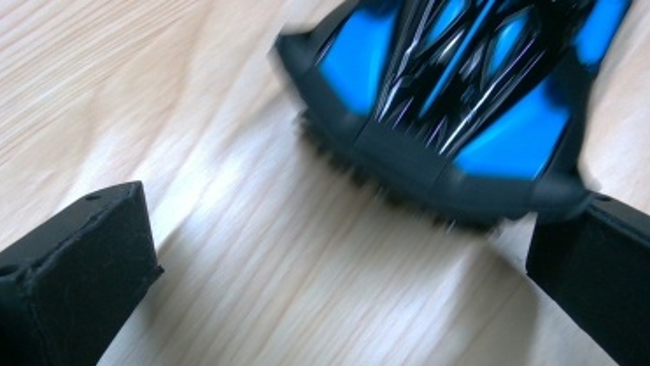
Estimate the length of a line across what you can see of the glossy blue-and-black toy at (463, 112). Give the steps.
Actual span ≈ 5.6 cm
Edges: (305, 112), (586, 112)
Apparent span = 586 − 305 = 281 px
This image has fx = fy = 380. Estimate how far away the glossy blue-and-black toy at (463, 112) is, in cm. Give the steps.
Depth = focal length × actual span ÷ apparent span = 380 × 5.6 ÷ 281 = 7.6 cm
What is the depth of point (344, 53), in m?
0.082
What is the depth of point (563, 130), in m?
0.074
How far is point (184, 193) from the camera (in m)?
0.102
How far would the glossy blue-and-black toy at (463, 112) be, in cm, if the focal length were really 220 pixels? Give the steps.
Depth = focal length × actual span ÷ apparent span = 220 × 5.6 ÷ 281 = 4.4 cm
